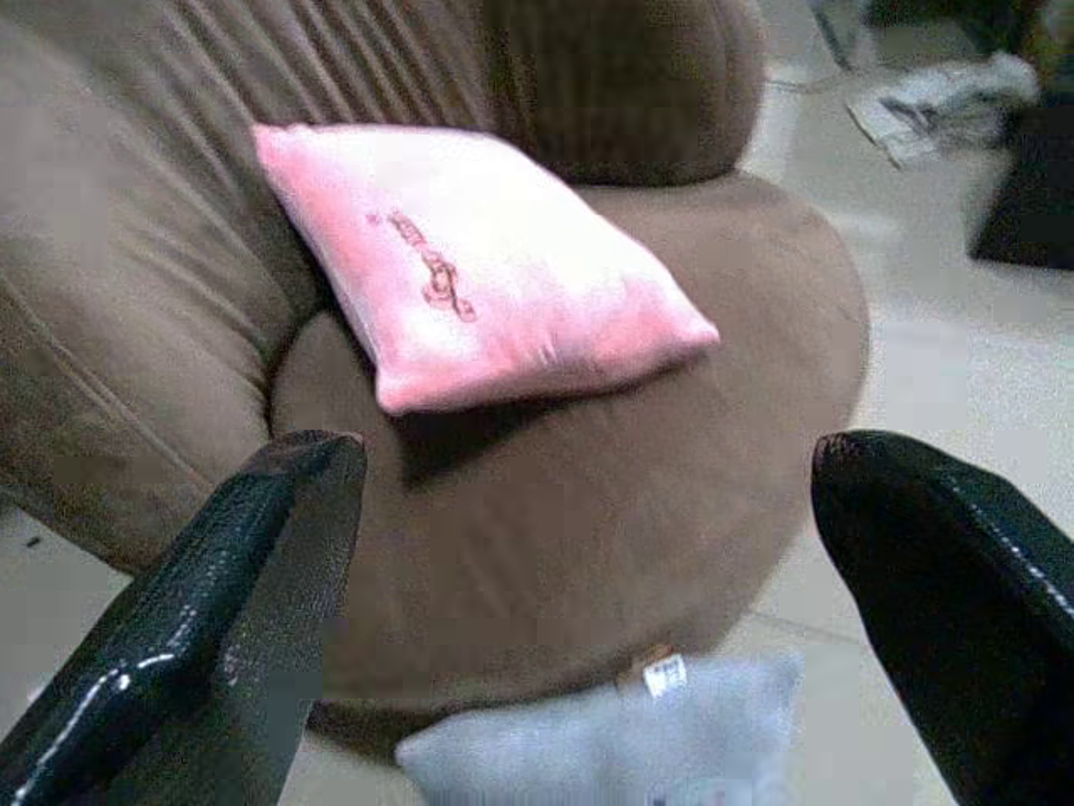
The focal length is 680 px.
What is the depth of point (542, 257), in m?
0.48
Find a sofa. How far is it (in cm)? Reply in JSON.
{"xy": [554, 536], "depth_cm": 48.8}
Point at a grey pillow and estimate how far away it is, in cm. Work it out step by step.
Position in the image: (623, 739)
Edges: (427, 729), (792, 729)
Size in pixels = 792 − 427 = 365 px
True size ≈ 24.6 cm
Depth = focal length × true size / size in pixels = 680 × 24.6 / 365 = 45.8 cm
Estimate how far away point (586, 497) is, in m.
0.50
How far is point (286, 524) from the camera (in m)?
0.07
